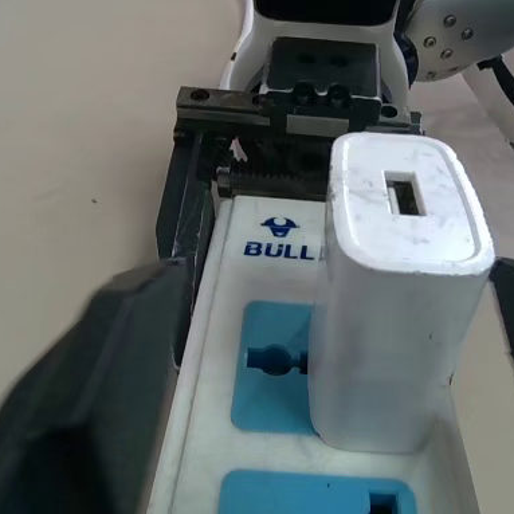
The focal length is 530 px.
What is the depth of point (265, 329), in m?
0.13
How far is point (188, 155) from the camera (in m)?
0.17
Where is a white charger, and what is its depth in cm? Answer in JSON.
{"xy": [408, 248], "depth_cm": 8.6}
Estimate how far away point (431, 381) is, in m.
0.10
